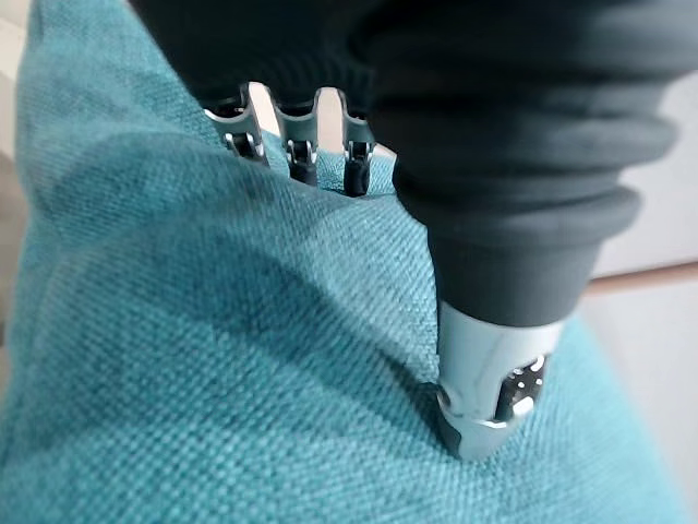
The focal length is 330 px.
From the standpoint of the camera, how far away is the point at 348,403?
0.306 feet

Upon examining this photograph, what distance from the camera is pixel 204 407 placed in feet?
0.284

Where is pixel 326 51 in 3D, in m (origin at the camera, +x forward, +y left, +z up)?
(0.067, 0.006, 0.044)

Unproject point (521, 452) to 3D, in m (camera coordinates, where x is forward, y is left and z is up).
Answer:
(0.096, -0.048, -0.053)

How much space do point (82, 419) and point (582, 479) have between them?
0.139 m

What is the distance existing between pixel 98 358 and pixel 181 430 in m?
0.030

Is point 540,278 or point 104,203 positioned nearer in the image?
point 540,278

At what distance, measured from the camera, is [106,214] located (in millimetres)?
105

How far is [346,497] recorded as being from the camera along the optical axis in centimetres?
8.3

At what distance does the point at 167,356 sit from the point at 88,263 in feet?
0.132

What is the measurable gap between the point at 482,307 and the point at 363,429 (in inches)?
1.95

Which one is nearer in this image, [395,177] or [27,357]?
[395,177]

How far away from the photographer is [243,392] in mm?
91

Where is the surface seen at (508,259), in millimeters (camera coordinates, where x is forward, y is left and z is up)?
(61, -28, 2)

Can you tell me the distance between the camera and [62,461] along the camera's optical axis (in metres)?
0.078

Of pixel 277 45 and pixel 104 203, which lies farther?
pixel 104 203

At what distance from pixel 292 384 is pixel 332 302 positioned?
0.085 feet

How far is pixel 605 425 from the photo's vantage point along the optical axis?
119mm

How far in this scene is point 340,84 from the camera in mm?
75

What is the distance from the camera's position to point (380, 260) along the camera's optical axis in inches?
4.20

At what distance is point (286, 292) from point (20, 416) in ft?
0.256
